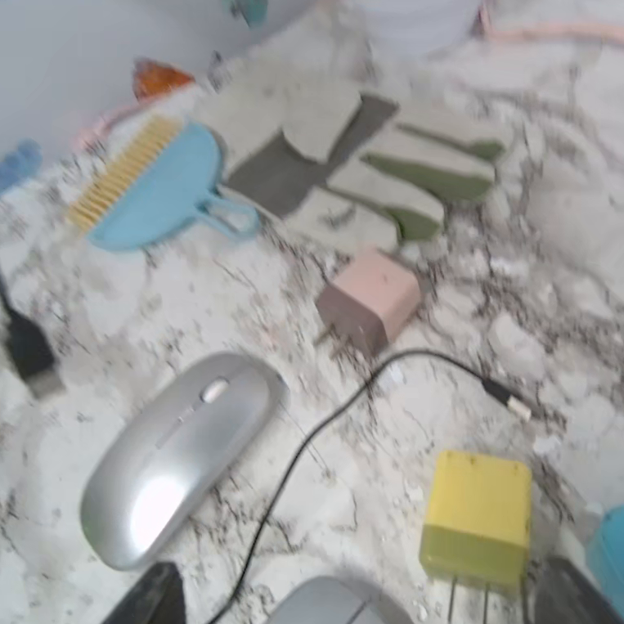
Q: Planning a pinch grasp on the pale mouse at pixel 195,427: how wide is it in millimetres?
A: 52 millimetres
